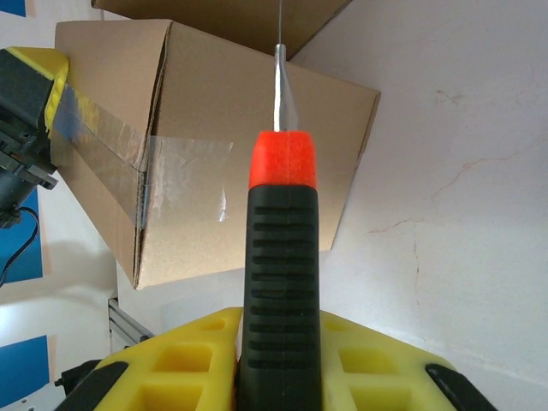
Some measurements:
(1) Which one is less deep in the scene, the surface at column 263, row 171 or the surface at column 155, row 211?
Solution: Should be the surface at column 263, row 171.
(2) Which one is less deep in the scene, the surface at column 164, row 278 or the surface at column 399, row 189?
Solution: Should be the surface at column 164, row 278.
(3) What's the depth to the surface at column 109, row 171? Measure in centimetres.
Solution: Estimated at 18.9 centimeters.
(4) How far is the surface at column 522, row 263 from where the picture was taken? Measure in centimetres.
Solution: Estimated at 18.6 centimeters.
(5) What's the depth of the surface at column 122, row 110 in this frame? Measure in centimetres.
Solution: Roughly 17.1 centimeters.
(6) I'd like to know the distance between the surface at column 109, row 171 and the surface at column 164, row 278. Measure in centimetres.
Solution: My estimate is 6.8 centimeters.
